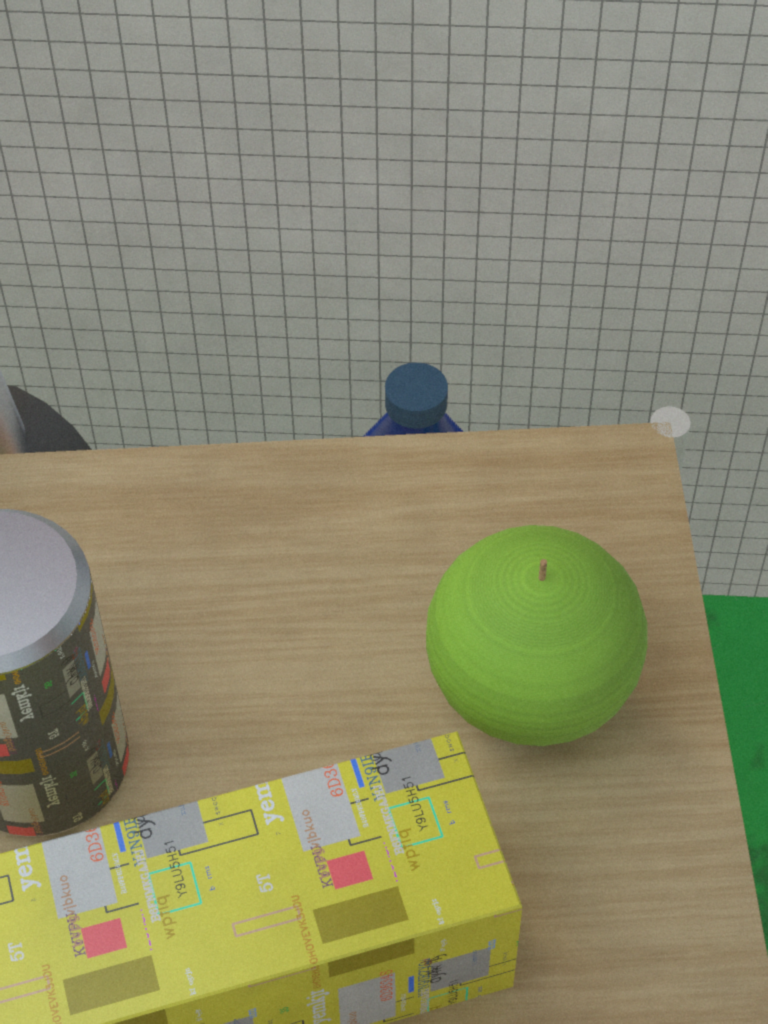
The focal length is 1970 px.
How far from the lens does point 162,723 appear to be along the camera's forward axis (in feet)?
2.475

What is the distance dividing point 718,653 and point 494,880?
48.2 cm

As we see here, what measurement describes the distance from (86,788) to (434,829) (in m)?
0.136

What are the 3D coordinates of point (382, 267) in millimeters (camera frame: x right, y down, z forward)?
(-1, -172, 1386)

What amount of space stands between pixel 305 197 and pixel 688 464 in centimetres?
40.3

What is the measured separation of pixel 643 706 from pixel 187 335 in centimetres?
77.0

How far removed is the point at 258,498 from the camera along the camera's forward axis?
0.817m

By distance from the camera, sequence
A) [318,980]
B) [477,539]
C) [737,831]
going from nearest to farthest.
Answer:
[318,980], [737,831], [477,539]

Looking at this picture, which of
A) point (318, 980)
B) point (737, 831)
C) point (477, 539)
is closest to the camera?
point (318, 980)

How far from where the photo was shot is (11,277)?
1.417 meters

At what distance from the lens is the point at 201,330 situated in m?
1.452

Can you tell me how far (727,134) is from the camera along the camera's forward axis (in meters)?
1.267

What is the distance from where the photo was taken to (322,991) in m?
0.644

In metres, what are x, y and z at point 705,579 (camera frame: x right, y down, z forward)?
(0.274, 0.058, 1.676)

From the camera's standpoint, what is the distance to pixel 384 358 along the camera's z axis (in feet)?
4.810

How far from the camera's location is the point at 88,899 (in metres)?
0.639

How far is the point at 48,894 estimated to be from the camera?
0.640 metres

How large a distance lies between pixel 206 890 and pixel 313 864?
0.118 ft

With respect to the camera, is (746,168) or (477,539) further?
(746,168)

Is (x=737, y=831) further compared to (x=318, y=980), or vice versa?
(x=737, y=831)

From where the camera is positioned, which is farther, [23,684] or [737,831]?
[737,831]

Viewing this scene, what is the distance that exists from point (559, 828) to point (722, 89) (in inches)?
25.76

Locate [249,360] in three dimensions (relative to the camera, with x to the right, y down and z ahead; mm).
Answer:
(-101, -114, 1477)
